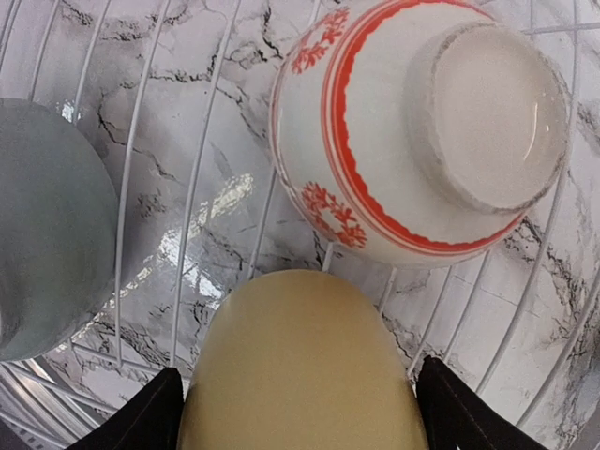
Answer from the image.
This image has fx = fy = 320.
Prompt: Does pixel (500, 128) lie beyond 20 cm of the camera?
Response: no

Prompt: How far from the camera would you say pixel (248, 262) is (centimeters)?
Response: ~15.6 cm

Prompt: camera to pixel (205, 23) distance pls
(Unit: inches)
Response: ~5.1 in

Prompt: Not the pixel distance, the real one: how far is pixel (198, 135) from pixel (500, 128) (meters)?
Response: ~0.123 m

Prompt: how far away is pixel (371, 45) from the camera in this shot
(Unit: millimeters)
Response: ~74 mm

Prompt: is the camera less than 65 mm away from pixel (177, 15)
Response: no

